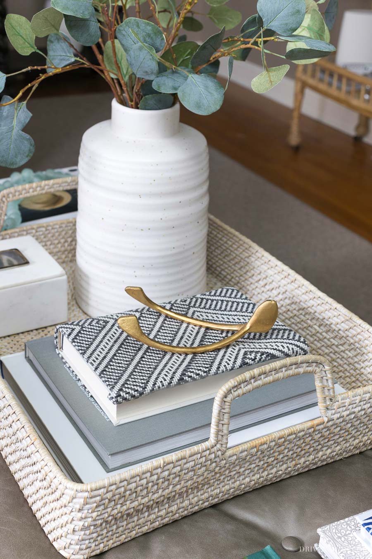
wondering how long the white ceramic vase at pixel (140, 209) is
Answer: About 9.3 in.
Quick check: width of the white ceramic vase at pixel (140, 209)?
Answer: About 6.0 in.
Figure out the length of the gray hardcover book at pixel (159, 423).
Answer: About 10.1 in.
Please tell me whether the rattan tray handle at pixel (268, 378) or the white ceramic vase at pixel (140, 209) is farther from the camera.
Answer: The white ceramic vase.
